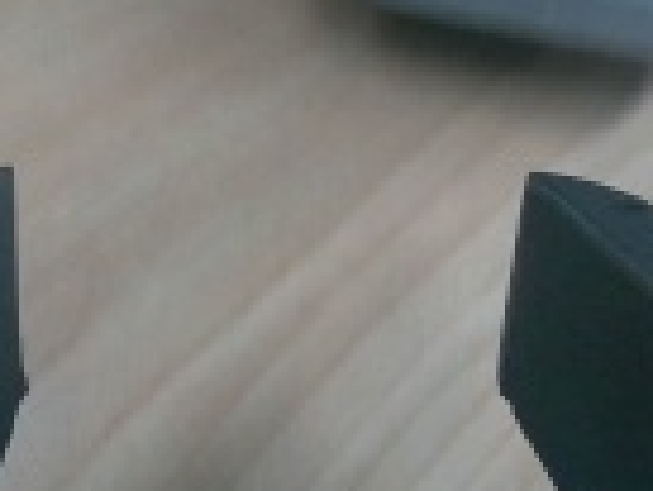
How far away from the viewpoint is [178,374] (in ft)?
0.48

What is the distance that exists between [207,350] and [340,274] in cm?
2.4

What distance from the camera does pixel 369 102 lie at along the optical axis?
0.580 ft

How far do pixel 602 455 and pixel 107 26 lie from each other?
11.8cm

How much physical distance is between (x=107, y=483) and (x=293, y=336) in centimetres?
3.4

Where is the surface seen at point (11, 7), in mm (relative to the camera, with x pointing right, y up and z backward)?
(-55, 42, -175)

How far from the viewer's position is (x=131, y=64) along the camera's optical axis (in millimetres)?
173

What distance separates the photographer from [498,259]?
0.17 meters

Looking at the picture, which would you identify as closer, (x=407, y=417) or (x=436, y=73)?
(x=407, y=417)

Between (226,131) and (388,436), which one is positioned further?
(226,131)

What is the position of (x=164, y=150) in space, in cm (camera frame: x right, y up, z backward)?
(-2.7, 1.5, -16.5)

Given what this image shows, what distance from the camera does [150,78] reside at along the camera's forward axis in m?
0.17

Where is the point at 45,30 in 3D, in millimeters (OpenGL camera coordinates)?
(-49, 37, -174)

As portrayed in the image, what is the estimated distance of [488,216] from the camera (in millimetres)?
169

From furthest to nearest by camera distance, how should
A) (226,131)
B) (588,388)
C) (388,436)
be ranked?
(226,131)
(388,436)
(588,388)

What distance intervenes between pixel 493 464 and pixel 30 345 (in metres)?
0.07

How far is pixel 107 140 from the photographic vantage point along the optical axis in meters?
0.16

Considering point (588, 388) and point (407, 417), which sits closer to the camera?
point (588, 388)

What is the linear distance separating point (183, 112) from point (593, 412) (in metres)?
0.10

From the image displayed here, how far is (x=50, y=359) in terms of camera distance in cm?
14.4

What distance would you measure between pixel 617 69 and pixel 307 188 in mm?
62

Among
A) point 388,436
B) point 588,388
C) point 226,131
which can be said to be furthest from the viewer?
point 226,131

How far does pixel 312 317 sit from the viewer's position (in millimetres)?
155
